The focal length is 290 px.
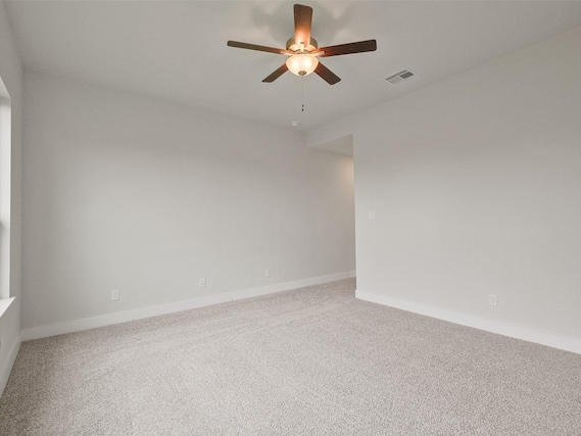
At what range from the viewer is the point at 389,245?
3.94m

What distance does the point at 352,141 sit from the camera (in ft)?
15.7

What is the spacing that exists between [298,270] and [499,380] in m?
3.39

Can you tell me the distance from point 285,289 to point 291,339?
2.06 meters

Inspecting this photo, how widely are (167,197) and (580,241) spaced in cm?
439

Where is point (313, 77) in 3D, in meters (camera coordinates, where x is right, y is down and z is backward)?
(0.27, -1.60, -3.26)

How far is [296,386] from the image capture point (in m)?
2.02

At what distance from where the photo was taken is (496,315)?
289 cm

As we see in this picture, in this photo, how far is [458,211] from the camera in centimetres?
322

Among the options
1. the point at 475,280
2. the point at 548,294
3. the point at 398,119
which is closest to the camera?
the point at 548,294

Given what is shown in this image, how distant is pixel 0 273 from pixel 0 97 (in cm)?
141

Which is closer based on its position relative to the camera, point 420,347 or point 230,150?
point 420,347

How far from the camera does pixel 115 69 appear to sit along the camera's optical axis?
3116mm

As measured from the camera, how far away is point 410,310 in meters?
3.64

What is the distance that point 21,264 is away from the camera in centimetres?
298

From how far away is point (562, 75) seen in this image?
2486 mm

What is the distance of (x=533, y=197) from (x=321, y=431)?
2.77m

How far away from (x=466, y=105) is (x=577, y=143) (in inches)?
42.9

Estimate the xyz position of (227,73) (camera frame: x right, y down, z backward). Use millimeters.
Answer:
(-685, -1583, -3176)

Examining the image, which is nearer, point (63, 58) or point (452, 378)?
point (452, 378)

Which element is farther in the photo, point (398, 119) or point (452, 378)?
point (398, 119)

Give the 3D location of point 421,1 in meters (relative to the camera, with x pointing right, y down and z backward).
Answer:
(0.99, -1.63, -2.13)

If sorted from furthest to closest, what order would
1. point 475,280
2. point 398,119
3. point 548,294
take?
1. point 398,119
2. point 475,280
3. point 548,294
